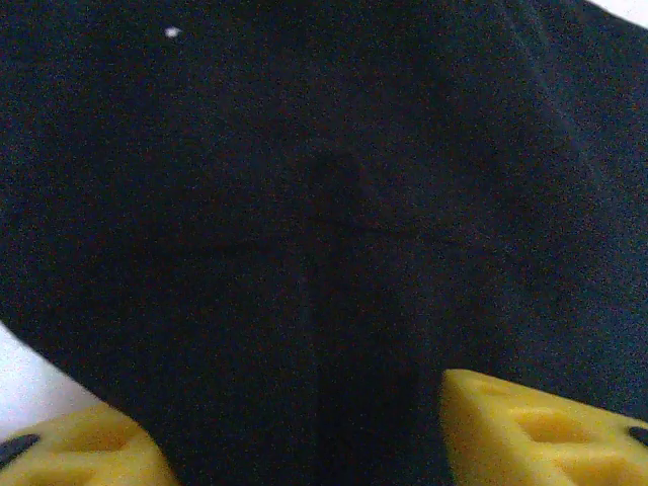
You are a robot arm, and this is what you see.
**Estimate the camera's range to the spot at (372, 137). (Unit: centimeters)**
about 10.8 cm

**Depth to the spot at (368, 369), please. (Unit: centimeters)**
about 10.2 cm

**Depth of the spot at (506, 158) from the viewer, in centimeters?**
about 12.5 cm

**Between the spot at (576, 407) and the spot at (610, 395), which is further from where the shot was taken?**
the spot at (610, 395)

